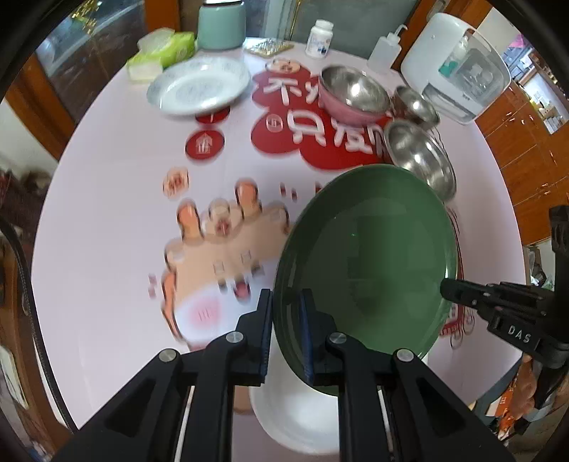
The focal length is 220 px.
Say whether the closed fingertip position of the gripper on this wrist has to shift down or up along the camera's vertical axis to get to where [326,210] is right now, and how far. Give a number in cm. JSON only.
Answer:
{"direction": "up", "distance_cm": 5.3}

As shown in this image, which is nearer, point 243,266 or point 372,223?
point 372,223

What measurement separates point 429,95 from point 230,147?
0.534 m

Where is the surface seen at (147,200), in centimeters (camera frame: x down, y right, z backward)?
(-5.2, -17.2, -23.6)

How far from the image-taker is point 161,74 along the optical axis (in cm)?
26.0

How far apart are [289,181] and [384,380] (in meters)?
0.248

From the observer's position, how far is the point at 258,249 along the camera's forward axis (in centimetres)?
24.3

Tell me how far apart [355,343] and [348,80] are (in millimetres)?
380

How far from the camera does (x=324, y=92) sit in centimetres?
26.1

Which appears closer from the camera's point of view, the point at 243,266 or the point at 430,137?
the point at 243,266

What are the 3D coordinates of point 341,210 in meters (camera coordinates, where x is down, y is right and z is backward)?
(-0.020, 0.038, -0.139)

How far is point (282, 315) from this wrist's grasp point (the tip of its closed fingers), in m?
0.013

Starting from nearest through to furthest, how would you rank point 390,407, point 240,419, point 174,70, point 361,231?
point 390,407 → point 361,231 → point 240,419 → point 174,70

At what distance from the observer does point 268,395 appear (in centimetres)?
18.6

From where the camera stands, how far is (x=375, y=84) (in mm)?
279

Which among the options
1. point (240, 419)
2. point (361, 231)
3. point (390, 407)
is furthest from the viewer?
point (240, 419)

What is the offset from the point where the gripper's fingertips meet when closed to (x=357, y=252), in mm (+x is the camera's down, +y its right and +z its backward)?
(-27, 51, -14)

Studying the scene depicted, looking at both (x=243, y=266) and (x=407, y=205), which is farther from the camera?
(x=243, y=266)

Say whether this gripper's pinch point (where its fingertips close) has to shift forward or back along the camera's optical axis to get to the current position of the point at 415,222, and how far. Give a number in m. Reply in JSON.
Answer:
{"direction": "forward", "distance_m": 0.023}

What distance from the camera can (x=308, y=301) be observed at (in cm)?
10.6

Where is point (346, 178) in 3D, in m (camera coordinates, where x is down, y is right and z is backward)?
(-0.040, 0.040, -0.131)

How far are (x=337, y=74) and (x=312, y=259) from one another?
1.060 ft

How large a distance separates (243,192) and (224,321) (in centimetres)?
15.1

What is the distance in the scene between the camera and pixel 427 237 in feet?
0.513

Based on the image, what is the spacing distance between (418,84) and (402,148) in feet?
0.947

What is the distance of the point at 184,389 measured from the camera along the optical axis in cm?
6.2

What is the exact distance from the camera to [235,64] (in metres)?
0.294
